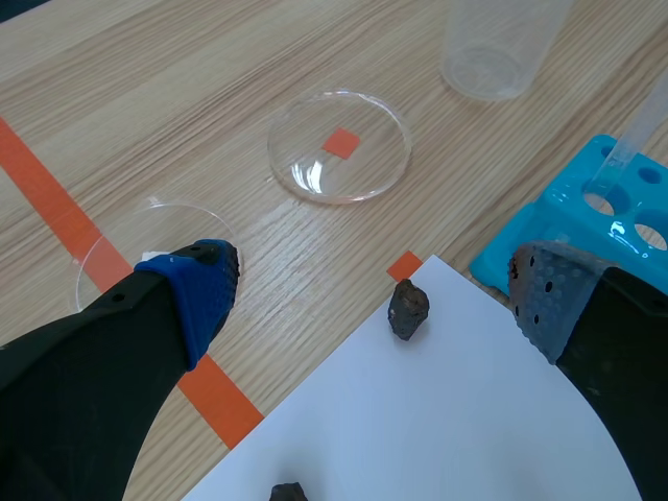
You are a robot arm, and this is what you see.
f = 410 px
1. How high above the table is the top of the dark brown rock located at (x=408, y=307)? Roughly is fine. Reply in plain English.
Its top is 2 centimeters up.
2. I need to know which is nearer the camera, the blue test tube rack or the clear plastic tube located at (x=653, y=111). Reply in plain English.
The clear plastic tube, I think.
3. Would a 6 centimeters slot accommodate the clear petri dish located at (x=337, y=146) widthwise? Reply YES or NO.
NO
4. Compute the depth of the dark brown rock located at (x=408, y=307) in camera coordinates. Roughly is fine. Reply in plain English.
The depth is 19 centimeters.
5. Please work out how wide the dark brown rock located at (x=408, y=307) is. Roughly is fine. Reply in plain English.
Roughly 2 centimeters.
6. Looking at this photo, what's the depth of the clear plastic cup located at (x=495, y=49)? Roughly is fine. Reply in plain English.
Looks like 25 centimeters.
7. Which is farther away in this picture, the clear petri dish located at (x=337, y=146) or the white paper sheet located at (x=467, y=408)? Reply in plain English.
That's the clear petri dish.
